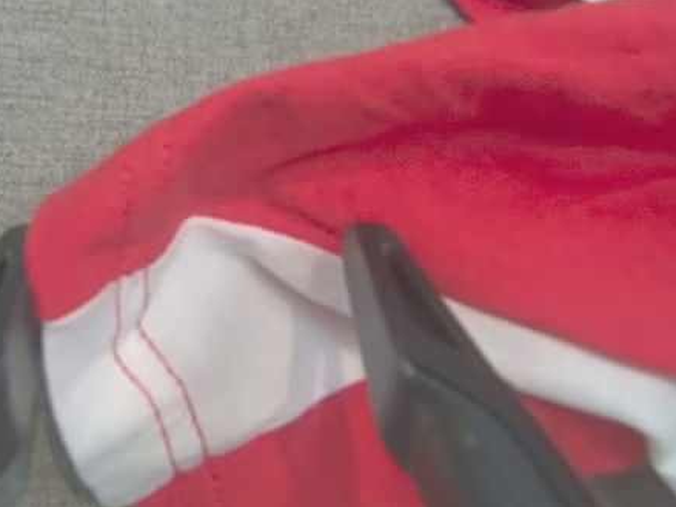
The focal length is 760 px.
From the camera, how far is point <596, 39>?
10.6 centimetres, roughly.
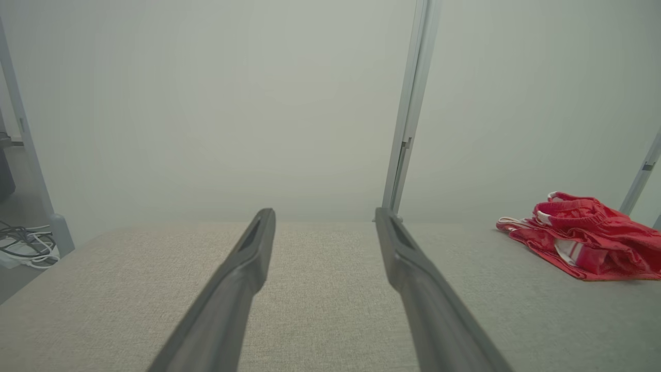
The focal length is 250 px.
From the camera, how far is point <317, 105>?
69.1 centimetres, roughly.
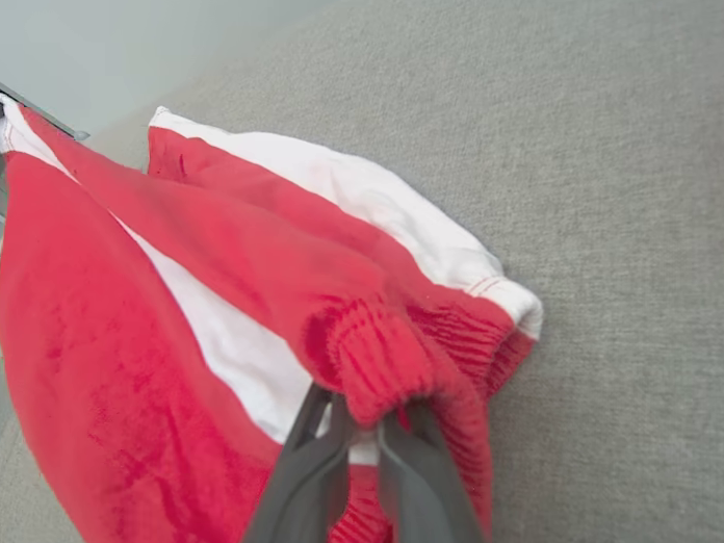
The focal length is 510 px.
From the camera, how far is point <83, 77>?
91.0 centimetres, roughly.
